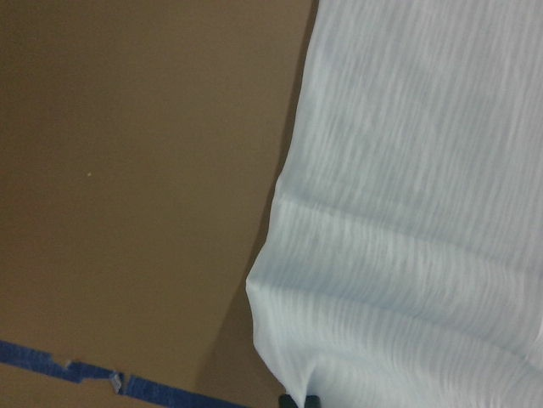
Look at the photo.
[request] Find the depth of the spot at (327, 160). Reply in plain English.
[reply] It's 19.3 centimeters away.
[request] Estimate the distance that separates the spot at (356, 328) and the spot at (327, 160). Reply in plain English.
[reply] Approximately 8.4 centimeters.
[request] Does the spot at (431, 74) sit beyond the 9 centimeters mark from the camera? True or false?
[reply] true
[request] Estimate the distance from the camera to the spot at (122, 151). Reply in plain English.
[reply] Roughly 18.4 centimeters from the viewpoint.
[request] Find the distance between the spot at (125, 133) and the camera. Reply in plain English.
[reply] Somewhere near 18.4 centimeters.
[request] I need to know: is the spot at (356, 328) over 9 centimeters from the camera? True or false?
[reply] true
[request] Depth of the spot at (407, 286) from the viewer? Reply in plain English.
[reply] Close to 19.7 centimeters.
